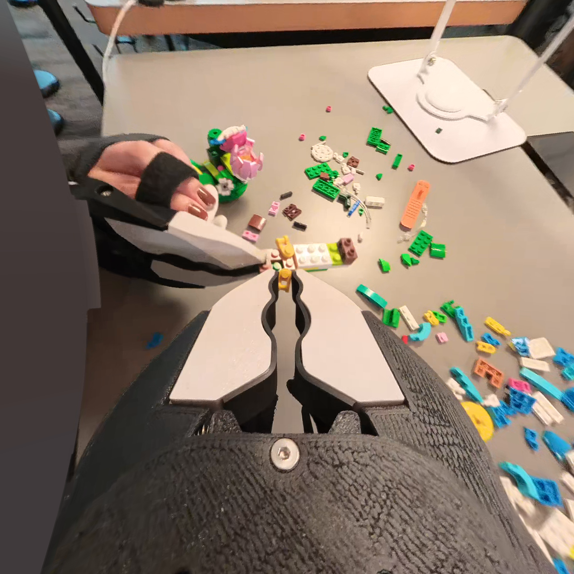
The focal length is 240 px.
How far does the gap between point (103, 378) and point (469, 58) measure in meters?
0.731

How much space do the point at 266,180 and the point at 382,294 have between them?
19.8 centimetres

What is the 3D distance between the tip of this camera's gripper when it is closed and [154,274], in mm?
113

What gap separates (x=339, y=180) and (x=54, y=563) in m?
0.337

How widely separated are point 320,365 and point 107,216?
141 mm

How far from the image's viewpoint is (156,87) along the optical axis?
0.358 metres

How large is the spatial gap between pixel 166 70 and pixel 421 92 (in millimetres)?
398

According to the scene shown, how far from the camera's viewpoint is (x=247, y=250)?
14.2cm

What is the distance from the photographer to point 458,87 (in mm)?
390

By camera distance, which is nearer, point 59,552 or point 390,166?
point 59,552

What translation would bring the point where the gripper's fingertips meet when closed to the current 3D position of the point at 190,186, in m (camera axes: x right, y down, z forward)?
(-0.061, -0.053, 0.008)

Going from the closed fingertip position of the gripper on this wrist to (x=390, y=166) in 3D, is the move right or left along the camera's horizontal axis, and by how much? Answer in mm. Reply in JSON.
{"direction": "right", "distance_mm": 140}

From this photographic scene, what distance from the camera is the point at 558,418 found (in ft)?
0.702

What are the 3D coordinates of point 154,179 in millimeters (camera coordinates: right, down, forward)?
(-77, -62, 139)

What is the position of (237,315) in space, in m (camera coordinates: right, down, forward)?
(-0.019, 0.011, 0.090)

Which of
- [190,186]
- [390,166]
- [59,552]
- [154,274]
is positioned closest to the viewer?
[59,552]

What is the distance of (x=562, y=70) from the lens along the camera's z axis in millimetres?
1751

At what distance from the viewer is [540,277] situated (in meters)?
0.274

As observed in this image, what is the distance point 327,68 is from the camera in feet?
1.313

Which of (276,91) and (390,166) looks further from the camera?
(276,91)

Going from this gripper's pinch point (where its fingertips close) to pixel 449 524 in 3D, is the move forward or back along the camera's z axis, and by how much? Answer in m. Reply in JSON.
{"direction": "back", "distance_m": 0.103}

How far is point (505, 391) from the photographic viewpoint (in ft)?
0.733

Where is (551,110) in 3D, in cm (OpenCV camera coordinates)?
(43.2, -28.8, 39.3)

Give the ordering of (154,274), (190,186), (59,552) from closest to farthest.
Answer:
1. (59,552)
2. (190,186)
3. (154,274)

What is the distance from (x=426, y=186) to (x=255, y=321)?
31.3 cm

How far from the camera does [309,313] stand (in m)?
0.092
